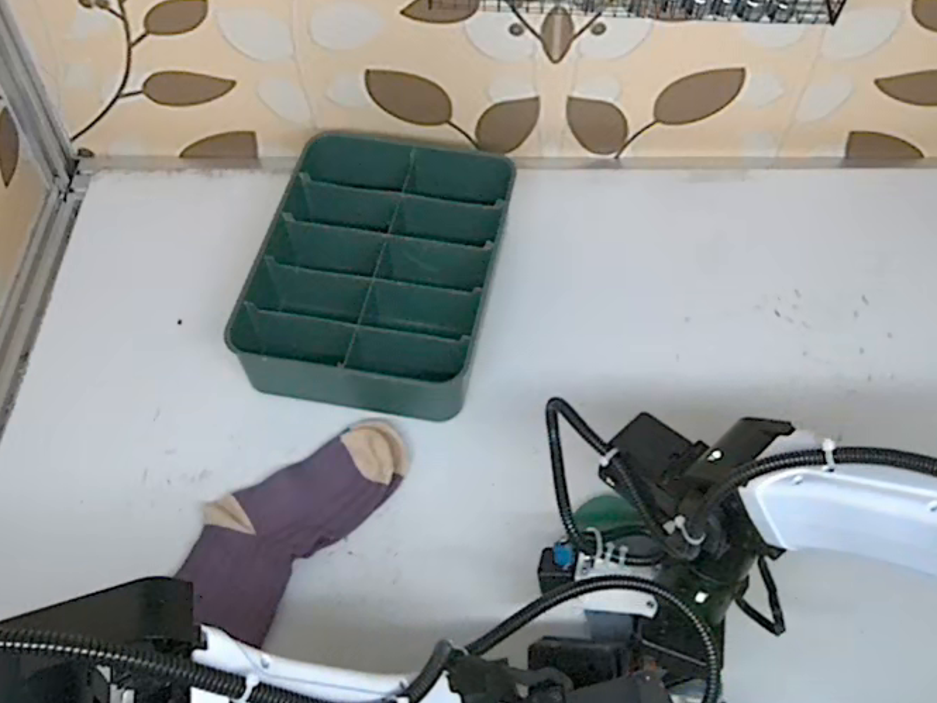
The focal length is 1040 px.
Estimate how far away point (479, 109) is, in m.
1.207
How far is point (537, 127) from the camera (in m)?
1.231
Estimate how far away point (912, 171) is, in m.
1.235
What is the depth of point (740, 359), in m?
1.063
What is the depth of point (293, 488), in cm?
95.6
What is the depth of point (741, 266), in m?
1.146
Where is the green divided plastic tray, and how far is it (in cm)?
(369, 278), 103.8 cm
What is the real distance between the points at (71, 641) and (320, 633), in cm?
45.1
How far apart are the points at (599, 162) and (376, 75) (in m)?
0.289
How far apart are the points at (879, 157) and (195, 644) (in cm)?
103.3
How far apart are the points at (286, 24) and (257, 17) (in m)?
0.032
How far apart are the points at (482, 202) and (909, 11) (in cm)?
49.7
